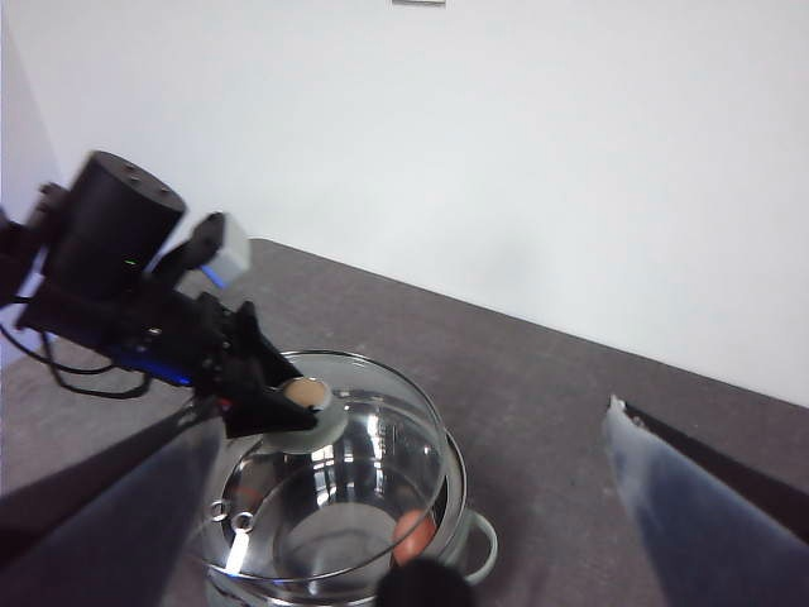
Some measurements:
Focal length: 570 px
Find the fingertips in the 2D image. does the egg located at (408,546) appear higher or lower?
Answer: lower
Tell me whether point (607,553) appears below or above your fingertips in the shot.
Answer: below
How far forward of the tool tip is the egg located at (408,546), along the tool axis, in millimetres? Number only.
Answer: 285
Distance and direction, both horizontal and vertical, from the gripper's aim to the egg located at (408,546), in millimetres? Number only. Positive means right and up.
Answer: -4, -320
